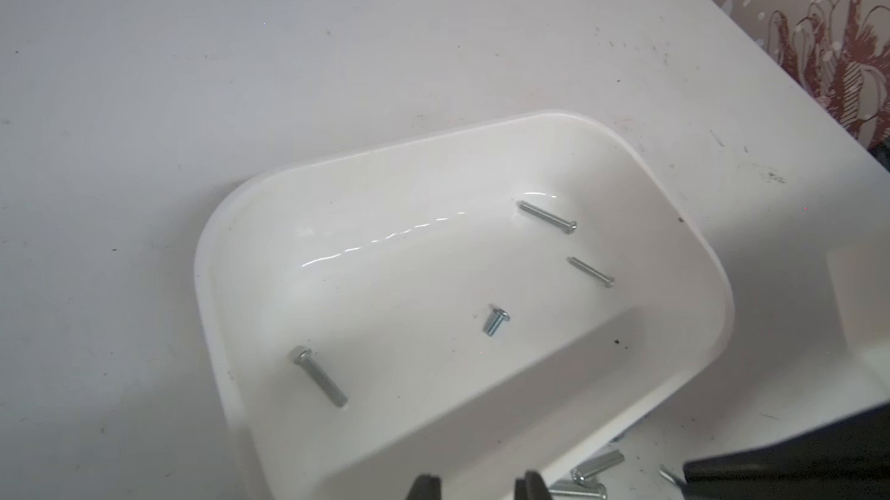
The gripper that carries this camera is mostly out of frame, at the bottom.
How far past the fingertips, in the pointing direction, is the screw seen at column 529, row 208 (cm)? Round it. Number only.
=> 22
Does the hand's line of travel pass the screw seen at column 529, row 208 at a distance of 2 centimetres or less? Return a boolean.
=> False
